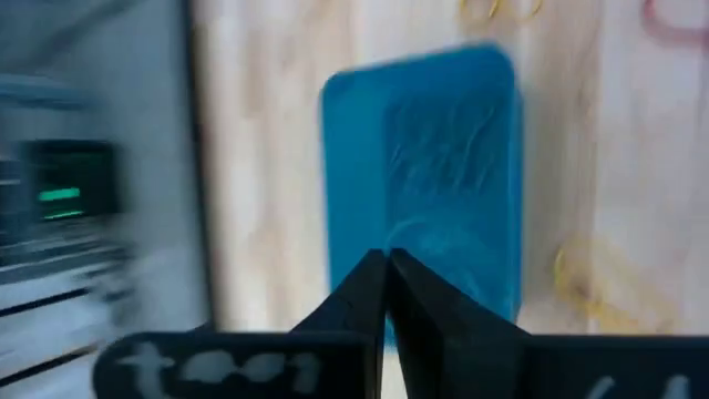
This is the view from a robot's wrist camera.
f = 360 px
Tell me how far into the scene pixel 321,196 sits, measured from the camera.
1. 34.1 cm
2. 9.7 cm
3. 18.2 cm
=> 1
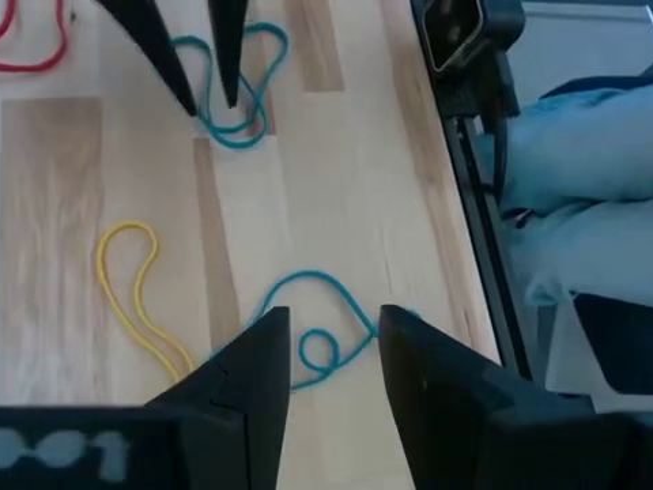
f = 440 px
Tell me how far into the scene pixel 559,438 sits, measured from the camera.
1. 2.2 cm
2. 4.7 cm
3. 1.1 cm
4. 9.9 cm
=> 2
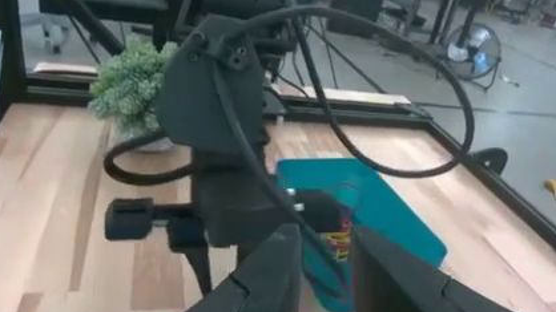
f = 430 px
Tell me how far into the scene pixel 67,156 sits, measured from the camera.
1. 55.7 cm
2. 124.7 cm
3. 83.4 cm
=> 1
